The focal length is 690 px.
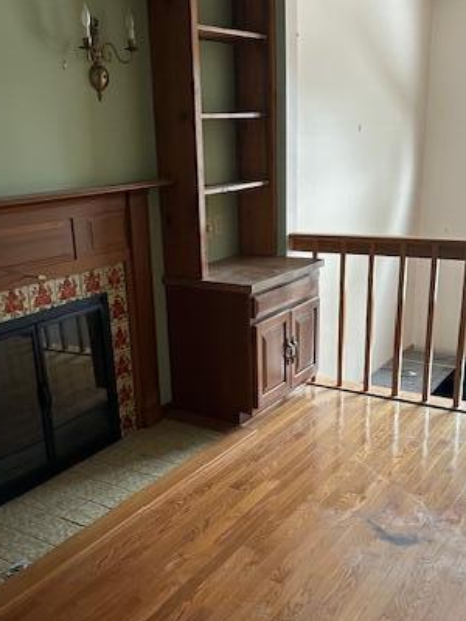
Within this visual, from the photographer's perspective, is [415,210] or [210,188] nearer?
[210,188]

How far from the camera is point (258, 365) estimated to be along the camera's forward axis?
3.36 meters

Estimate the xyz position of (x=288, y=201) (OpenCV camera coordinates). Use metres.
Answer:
(0.31, -0.61, 3.95)

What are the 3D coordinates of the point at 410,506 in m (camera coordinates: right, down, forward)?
(0.71, 0.79, 2.73)

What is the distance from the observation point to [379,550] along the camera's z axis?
2434mm

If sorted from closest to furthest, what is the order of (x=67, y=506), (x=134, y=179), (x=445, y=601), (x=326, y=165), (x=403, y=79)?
(x=445, y=601), (x=67, y=506), (x=134, y=179), (x=326, y=165), (x=403, y=79)

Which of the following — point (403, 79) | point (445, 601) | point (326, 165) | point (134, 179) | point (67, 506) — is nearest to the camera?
point (445, 601)

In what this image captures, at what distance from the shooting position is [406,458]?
10.3ft

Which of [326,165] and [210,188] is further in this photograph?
[326,165]

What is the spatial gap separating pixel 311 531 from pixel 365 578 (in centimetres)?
32

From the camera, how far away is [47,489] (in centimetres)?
291

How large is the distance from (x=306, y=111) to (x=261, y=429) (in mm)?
2320

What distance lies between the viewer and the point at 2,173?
2.68 m

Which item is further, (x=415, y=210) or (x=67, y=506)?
(x=415, y=210)

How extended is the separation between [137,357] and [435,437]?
4.98 ft

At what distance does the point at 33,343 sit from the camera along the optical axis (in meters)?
2.87

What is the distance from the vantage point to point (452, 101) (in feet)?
22.2

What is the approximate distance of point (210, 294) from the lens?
3.39m

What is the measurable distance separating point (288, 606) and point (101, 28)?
247cm

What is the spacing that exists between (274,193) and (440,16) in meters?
3.89

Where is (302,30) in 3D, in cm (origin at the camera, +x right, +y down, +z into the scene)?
(44, -178, 458)

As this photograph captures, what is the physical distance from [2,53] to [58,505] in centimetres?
178

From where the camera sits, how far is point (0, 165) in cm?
267
